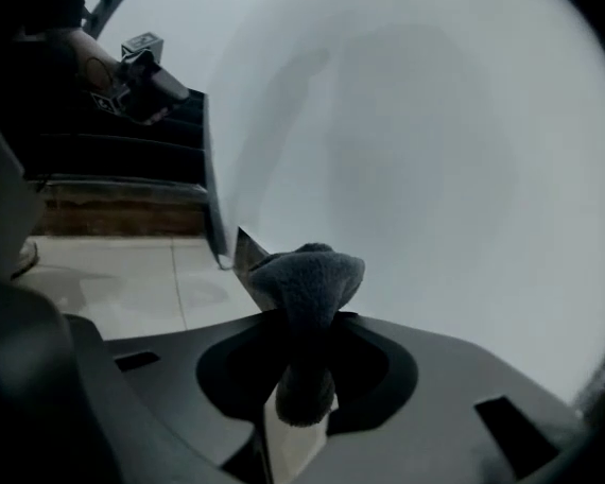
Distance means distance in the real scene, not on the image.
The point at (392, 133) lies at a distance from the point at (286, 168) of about 179 mm.
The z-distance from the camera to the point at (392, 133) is 138 mm.
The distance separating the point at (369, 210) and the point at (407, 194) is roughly 44 mm.
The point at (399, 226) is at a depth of 148 mm.
